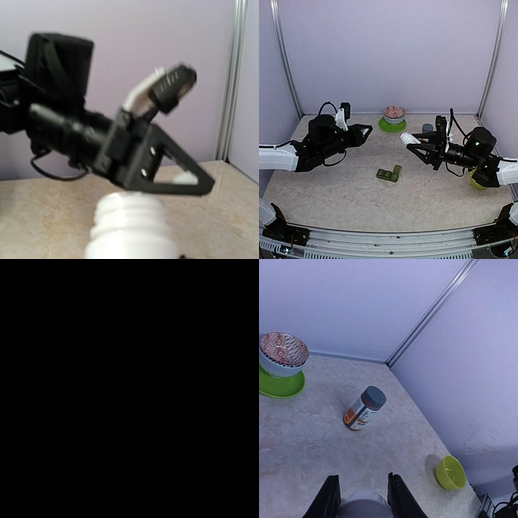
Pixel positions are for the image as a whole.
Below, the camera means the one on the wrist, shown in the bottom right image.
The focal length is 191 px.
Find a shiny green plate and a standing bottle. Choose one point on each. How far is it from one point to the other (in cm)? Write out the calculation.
Shiny green plate: at (274, 384), depth ≈ 40.5 cm
Standing bottle: at (361, 413), depth ≈ 41.4 cm
Difference in the image plane ≈ 20.9 cm
Depth difference = 41.4 - 40.5 = 0.9 cm
Distance = sqrt(difference in the image plane^2 + depth difference^2) = sqrt(20.9^2 + 0.9^2) = 20.9 cm
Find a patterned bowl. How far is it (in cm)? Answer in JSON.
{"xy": [284, 353], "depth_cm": 44.3}
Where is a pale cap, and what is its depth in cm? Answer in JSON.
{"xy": [361, 504], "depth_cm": 7.3}
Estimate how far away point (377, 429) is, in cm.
50.6
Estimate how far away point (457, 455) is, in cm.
68.0
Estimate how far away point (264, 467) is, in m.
0.271
